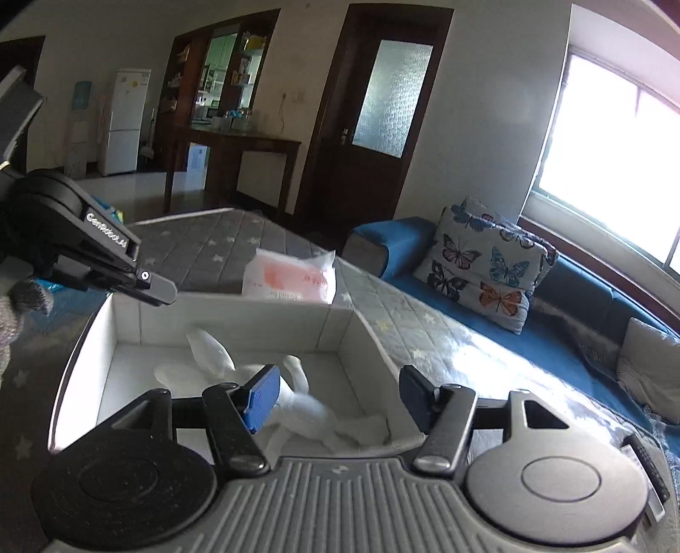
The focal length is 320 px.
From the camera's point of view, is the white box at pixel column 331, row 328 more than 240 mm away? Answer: yes
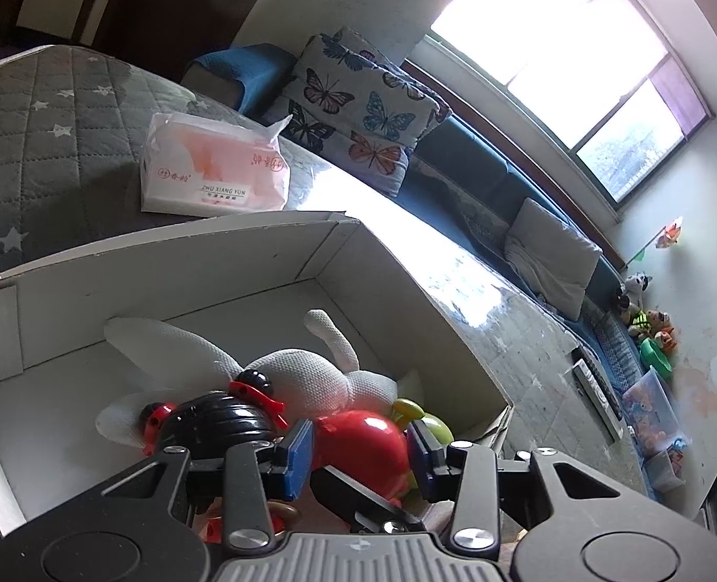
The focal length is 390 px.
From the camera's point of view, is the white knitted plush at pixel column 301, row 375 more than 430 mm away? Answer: no
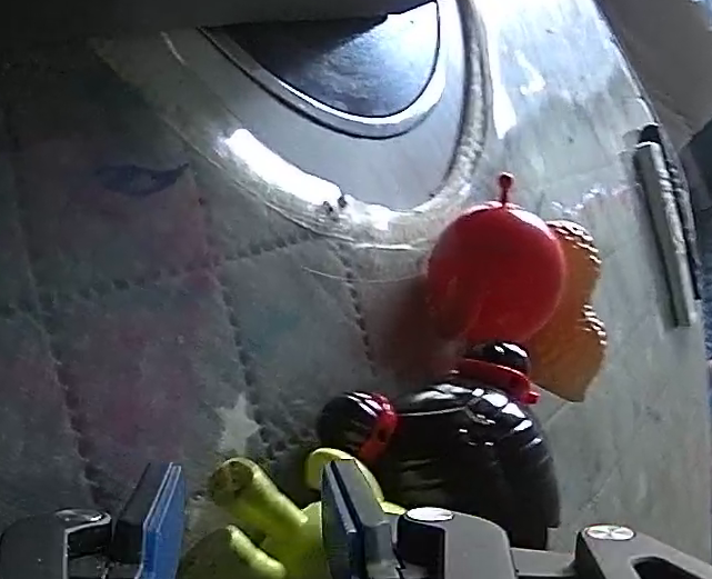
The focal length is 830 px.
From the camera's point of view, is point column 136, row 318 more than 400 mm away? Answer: no
